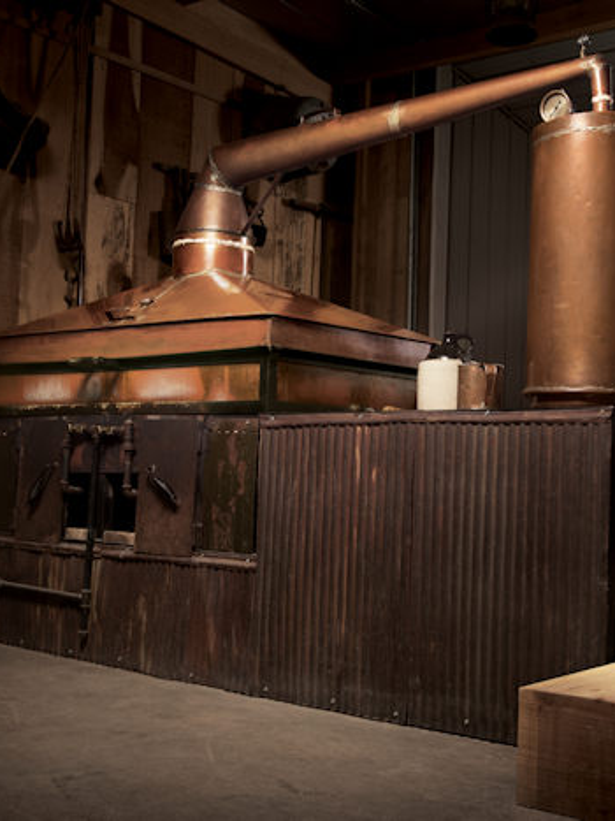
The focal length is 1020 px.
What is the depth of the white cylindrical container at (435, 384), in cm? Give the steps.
Edge pixels: (439, 357), (439, 411)
True size ≈ 18.7 cm
Apparent size = 411 − 357 = 54 px
Depth = focal length × true size ÷ apparent size = 1020 × 18.7 ÷ 54 = 353.2 cm
